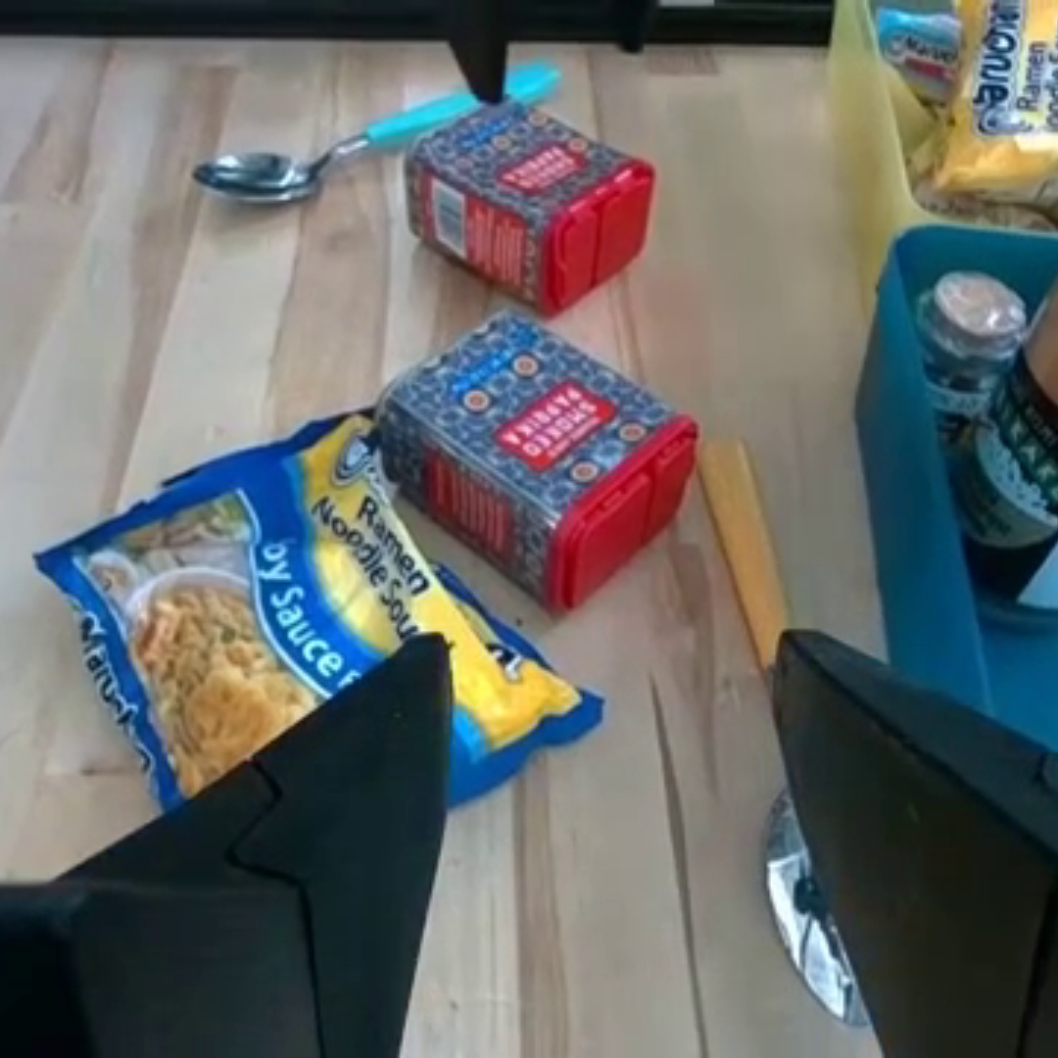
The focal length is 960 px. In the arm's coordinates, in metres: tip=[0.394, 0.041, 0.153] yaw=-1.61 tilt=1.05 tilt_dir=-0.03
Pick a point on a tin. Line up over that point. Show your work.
Tin: at (533, 451)
Spot straight below the gripper: (594, 1023)
Gap right in the image ≈ -0.015 m
Gap up in the image ≈ 0.147 m
Image right, in the arm's axes = (cos(yaw), sin(yaw)) = (cos(-1.61), sin(-1.61)) = (-0.039, -0.999)
Image up, in the arm's axes = (-sin(yaw), cos(yaw)) = (0.999, -0.039)
Move = gap right × image right + gap up × image up = -0.015 × (-0.039, -0.999) + 0.147 × (0.999, -0.039) = (0.147, 0.009) m
Target = tip + move = (0.394, 0.041) + (0.147, 0.009) = (0.541, 0.050) m
Distance to move = √(0.147² + 0.009²) = 0.147 m
Lined up to begin with (within 0.02 m)? 0.147 ≥ 0.02, so no
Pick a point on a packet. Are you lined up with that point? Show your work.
Packet: at (251, 586)
Spot straight below the gripper: (594, 1023)
Gap right in the image ≈ -0.095 m
Gap up in the image ≈ 0.106 m
Image right, in the arm's axes = (cos(yaw), sin(yaw)) = (cos(-1.61), sin(-1.61)) = (-0.039, -0.999)
Image up, in the arm's axes = (-sin(yaw), cos(yaw)) = (0.999, -0.039)
Move = gap right × image right + gap up × image up = -0.095 × (-0.039, -0.999) + 0.106 × (0.999, -0.039) = (0.110, 0.091) m
Target = tip + move = (0.394, 0.041) + (0.110, 0.091) = (0.504, 0.132) m
Distance to move = √(0.110² + 0.091²) = 0.143 m
Lined up (within 0.02 m)? 0.143 ≥ 0.02, so no
